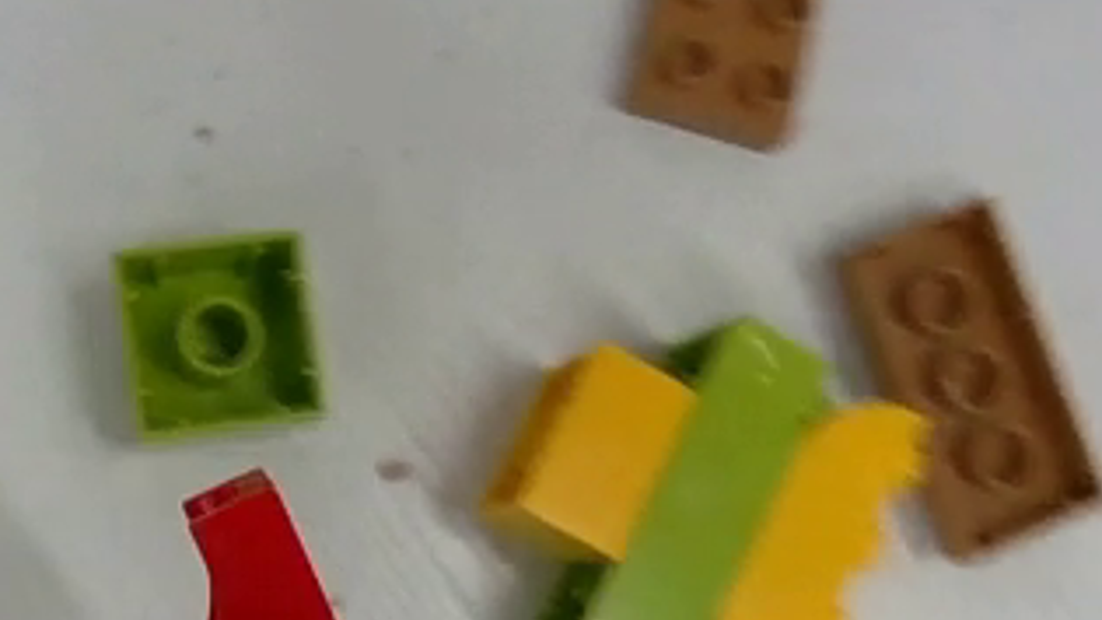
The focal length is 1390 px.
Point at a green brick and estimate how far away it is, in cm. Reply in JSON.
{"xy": [218, 324], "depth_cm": 23.3}
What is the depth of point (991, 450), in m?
0.263
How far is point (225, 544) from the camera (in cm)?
14.8
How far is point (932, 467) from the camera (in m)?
0.258
